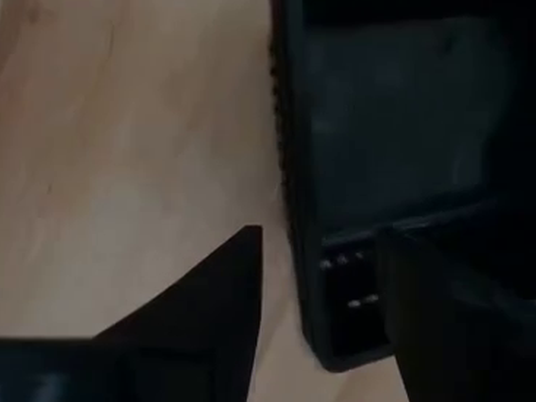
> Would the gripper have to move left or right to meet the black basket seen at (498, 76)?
right
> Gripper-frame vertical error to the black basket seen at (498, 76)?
up by 0.022 m
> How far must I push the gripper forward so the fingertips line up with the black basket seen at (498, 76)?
0.119 m
